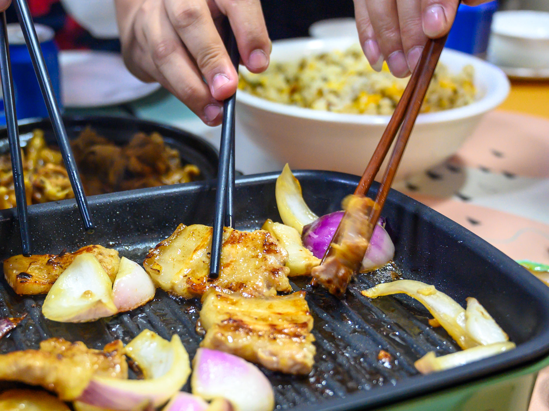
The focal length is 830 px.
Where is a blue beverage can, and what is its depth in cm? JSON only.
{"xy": [23, 74], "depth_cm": 75.7}
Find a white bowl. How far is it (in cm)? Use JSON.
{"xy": [363, 131], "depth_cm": 60.6}
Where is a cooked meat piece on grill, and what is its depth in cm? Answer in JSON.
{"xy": [53, 366], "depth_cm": 36.8}
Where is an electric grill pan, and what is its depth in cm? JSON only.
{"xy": [165, 315], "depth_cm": 44.4}
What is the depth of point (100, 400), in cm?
36.2
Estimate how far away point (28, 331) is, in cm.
42.9
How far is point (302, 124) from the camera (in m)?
0.62
